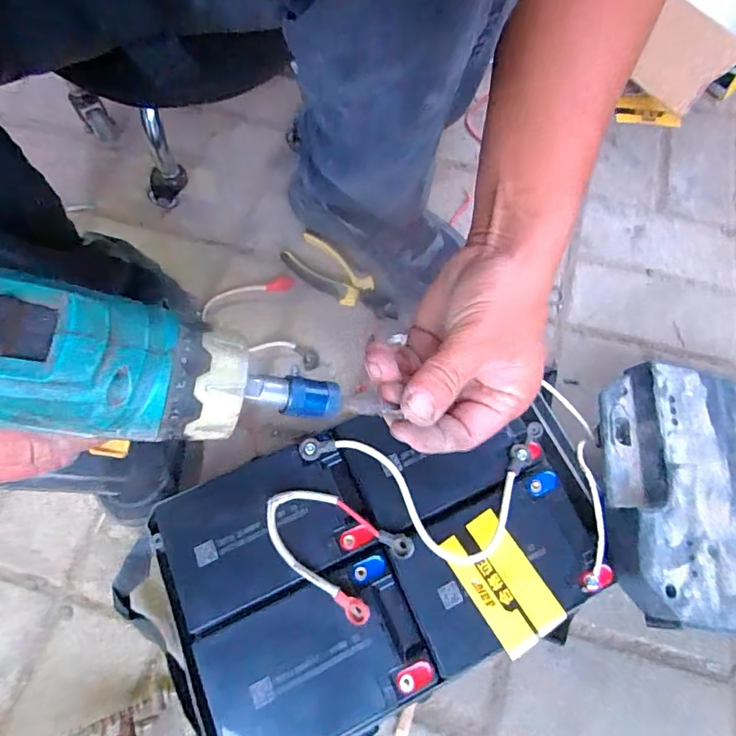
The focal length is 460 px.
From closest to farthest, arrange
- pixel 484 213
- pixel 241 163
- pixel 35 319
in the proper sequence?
pixel 35 319, pixel 484 213, pixel 241 163

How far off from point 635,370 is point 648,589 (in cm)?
18.1

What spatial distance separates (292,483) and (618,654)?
1.094ft

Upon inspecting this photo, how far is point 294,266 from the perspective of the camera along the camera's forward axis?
0.540 meters

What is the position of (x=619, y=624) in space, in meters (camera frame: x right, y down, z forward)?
(0.228, 0.233, 0.419)

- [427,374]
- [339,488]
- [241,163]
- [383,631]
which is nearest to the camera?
[427,374]

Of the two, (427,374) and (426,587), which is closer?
(427,374)

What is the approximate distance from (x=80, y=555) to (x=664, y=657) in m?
0.547

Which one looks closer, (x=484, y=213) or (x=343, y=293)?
(x=484, y=213)

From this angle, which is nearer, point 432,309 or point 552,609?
point 432,309

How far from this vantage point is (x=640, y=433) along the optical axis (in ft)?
1.287

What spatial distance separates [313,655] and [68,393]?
26.9 cm

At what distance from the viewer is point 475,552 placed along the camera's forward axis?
345 millimetres

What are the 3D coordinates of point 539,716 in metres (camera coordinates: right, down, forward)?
(0.147, 0.299, 0.396)

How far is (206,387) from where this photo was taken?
0.164 metres

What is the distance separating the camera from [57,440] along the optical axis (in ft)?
0.603

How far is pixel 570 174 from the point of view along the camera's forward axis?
0.255 meters

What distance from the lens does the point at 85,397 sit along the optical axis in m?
0.146

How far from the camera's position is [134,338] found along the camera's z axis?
15.4 cm

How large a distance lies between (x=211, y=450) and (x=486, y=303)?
13.82 inches

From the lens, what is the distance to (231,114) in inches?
24.91

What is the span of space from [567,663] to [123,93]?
0.686 meters

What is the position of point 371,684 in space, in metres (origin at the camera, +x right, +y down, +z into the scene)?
(0.003, 0.218, 0.318)
